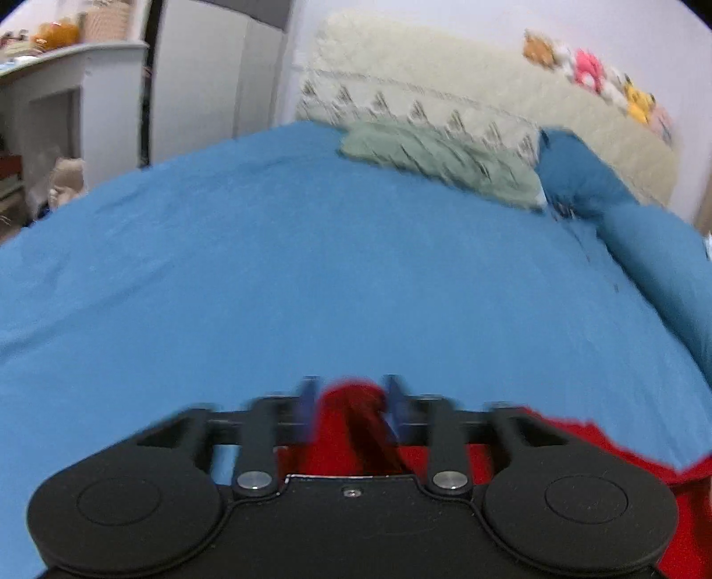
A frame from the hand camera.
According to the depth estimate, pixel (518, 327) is 0.338 m from the camera.
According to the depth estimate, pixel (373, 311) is 0.307 m from the camera.
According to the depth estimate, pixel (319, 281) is 0.328 m from the camera.
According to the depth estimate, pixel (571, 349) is 0.325 m from the camera.
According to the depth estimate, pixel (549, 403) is 0.250 m from the camera.
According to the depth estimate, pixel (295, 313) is 0.281 m from the camera.
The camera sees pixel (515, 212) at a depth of 0.774 m.
